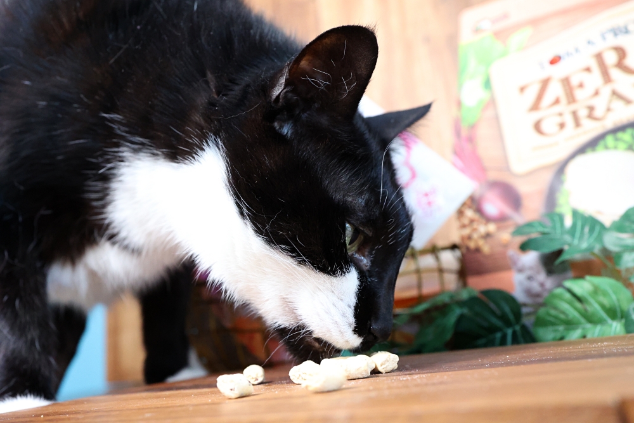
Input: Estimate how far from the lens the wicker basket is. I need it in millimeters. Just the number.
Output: 536
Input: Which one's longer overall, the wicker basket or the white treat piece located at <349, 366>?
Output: wicker basket
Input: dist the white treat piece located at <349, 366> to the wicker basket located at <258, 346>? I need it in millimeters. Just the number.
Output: 216
